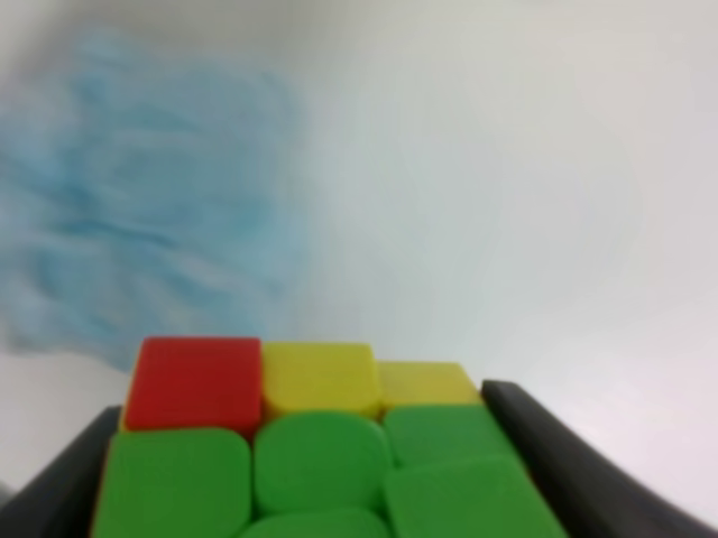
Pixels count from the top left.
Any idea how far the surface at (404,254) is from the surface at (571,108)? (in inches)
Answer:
4.0
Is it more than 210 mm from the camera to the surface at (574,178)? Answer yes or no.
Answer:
yes
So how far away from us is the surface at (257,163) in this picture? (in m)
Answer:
0.331
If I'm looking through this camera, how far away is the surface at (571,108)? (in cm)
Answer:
31.5
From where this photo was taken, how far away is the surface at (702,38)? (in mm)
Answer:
302
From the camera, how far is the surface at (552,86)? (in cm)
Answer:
31.5
